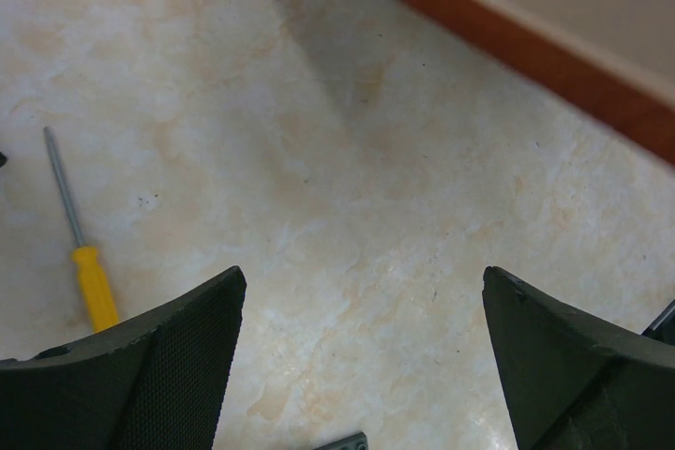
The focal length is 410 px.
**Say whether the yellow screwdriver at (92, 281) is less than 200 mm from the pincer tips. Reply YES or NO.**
NO

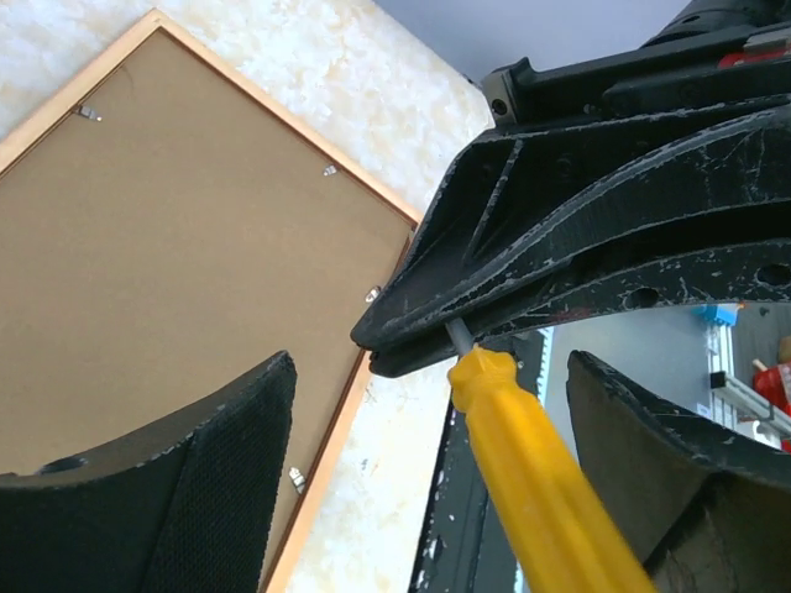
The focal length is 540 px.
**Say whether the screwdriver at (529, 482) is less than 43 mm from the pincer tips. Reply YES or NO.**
NO

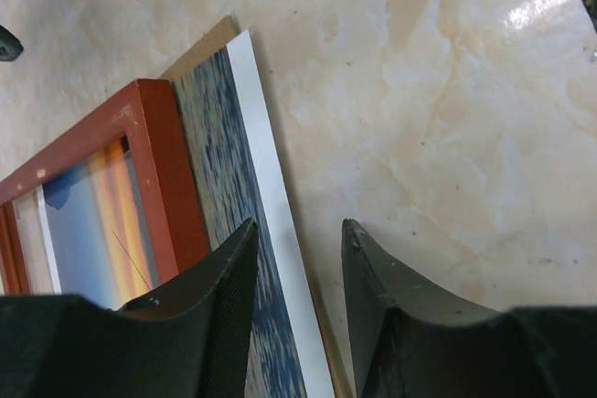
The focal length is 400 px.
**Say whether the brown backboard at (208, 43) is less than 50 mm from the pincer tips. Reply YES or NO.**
NO

